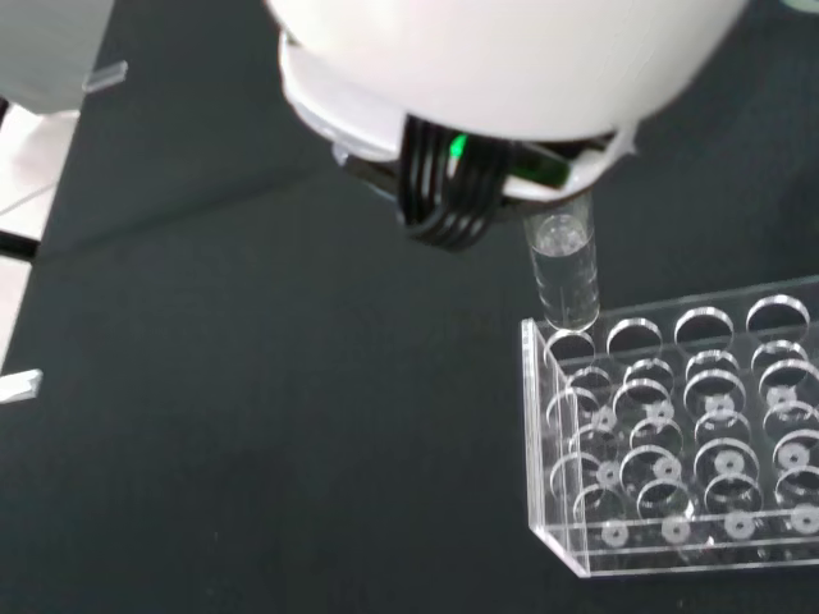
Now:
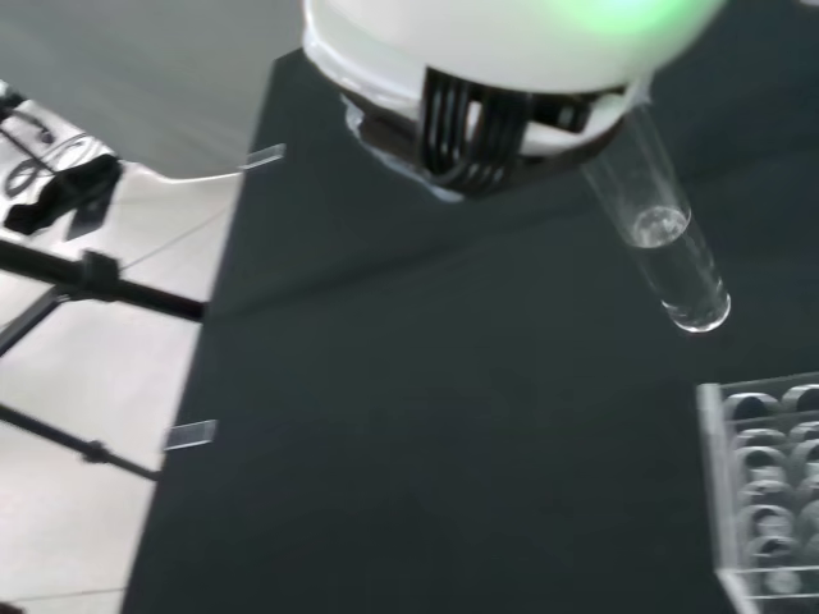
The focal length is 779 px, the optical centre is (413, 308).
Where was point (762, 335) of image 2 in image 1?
[608, 269]
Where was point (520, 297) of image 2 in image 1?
[368, 231]
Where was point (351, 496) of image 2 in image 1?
[180, 452]
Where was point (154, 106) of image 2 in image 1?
[21, 27]
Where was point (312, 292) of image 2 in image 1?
[152, 227]
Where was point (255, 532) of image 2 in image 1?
[76, 494]
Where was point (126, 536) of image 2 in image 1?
hidden
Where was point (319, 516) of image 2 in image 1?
[145, 474]
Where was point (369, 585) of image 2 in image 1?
[193, 547]
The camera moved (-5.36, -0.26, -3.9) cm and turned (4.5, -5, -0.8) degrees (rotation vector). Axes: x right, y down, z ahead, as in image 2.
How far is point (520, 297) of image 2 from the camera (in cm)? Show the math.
Match in image 1: (368, 231)
Lens distortion: small
Without the rotation = (368, 231) rotated by (-4.5, 5, 0.8) degrees = (437, 292)
Parallax in x = 437 - 520 = -83 px
Pixels from centre = 437 - 413 = 24 px
Depth = (focal length · move right - pixels from centre · move ahead) / parallax = (779 · (-5.36) - 24 · (-3.9)) / (-83) = (-4175.44 - (-93.6)) / (-83) = -4081.84 / (-83) = 49.2 cm
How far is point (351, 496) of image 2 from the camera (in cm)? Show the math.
Match in image 1: (180, 452)
Lens distortion: small
Without the rotation = (180, 452) rotated by (-4.5, 5, 0.8) degrees = (247, 510)
Parallax in x = 247 - 351 = -104 px
Pixels from centre = 247 - 413 = -166 px
Depth = (focal length · move right - pixels from centre · move ahead) / parallax = (779 · (-5.36) - (-166) · (-3.9)) / (-104) = (-4175.44 - 647.4) / (-104) = -4822.84 / (-104) = 46.4 cm
